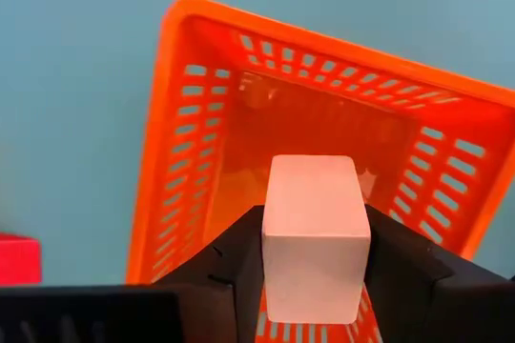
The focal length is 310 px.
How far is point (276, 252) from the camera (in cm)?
8.9
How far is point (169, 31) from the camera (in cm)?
8.6
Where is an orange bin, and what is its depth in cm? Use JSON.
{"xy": [224, 143], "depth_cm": 15.3}
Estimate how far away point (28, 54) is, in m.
0.148
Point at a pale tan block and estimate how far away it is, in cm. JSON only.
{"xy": [316, 214], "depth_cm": 9.3}
